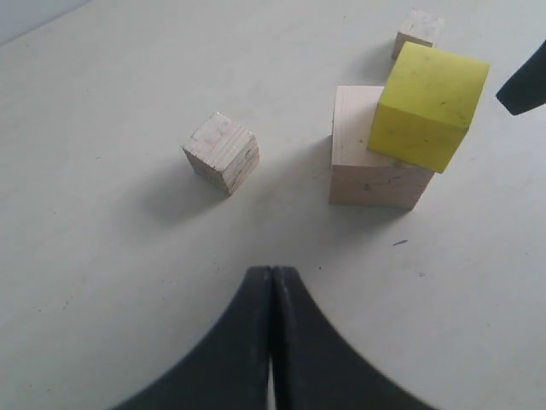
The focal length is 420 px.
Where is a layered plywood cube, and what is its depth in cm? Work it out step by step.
Pixel: (223, 154)
Endpoints: (197, 130), (248, 174)
Apparent size = √((248 − 197)² + (174 − 130)²) = 67 px
Physical size ≈ 6.5 cm
Depth = focal length × physical size ÷ apparent size = 420 × 6.5 ÷ 67 = 40.7 cm
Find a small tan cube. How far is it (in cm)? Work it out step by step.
Pixel: (421, 27)
Endpoints: (398, 30), (434, 44)
Apparent size = √((434 − 398)² + (44 − 30)²) = 39 px
Physical size ≈ 3.9 cm
Depth = focal length × physical size ÷ apparent size = 420 × 3.9 ÷ 39 = 42.0 cm
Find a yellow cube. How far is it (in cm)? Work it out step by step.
Pixel: (429, 98)
Endpoints: (408, 161), (445, 51)
Apparent size = √((445 − 408)² + (161 − 51)²) = 116 px
Physical size ≈ 8.1 cm
Depth = focal length × physical size ÷ apparent size = 420 × 8.1 ÷ 116 = 29.3 cm
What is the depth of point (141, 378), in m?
0.351
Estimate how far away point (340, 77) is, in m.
0.469
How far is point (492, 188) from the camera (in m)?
0.397
